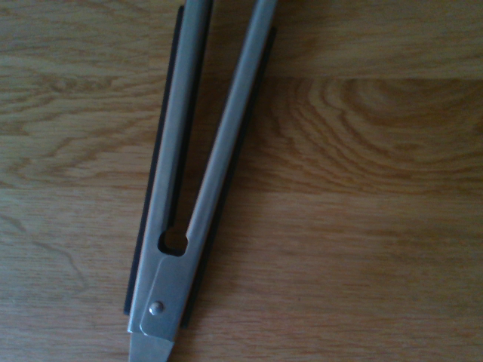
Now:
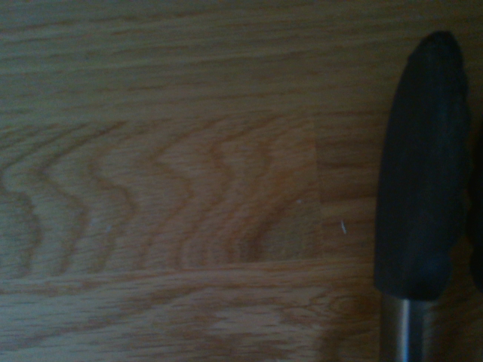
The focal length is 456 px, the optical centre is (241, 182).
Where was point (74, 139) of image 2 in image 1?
out of view
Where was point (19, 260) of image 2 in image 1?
out of view
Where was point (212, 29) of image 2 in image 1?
out of view
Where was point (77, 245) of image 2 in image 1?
out of view
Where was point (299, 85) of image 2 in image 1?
out of view
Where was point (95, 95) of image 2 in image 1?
out of view
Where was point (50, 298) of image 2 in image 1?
out of view
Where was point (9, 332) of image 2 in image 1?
out of view
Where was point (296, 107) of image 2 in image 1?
out of view
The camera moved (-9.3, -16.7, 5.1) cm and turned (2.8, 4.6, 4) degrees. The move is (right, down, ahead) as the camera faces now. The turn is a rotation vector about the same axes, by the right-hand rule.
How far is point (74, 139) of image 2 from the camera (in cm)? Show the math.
In image 1: out of view, so can't triangulate
Estimated depth ≈ 15.3 cm
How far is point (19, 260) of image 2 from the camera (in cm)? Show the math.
In image 1: out of view, so can't triangulate
Estimated depth ≈ 14.7 cm
